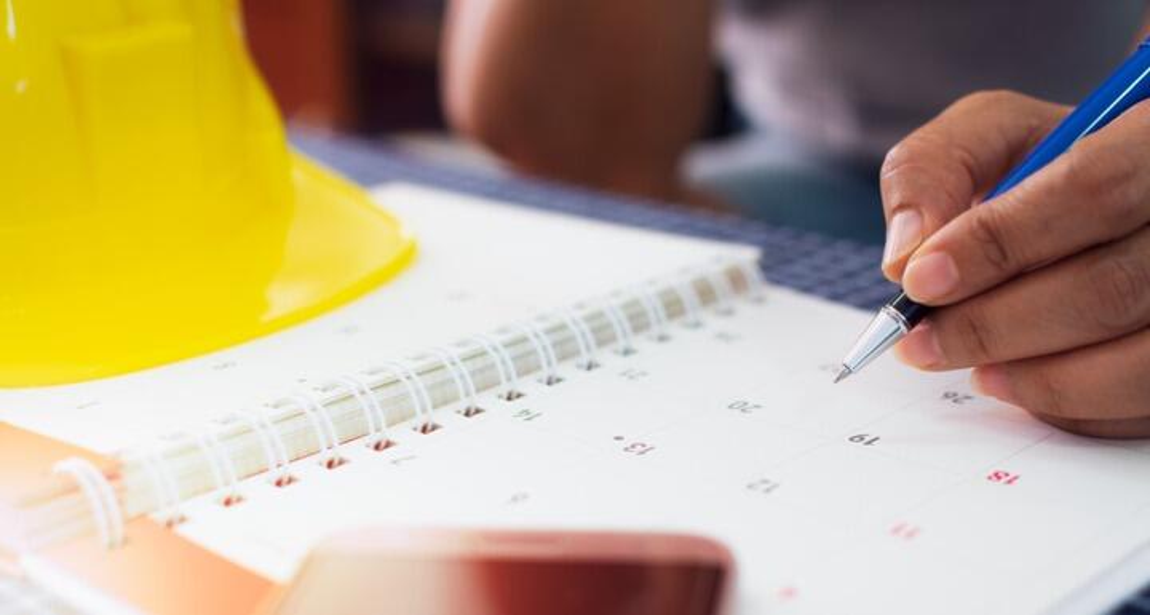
> Estimate depth: the spiral binding at x=420, y=393. Answer in centimeters.
45 cm
> What's the distance from my viewpoint to the spot at pixel x=957, y=249 in centimeters?
43 cm
> what is distance of the spot at pixel x=182, y=470 to the camera
Answer in centimeters.
41 cm
> Is it more than 70 cm from the camera to the spot at pixel x=687, y=387? (yes/no)
no
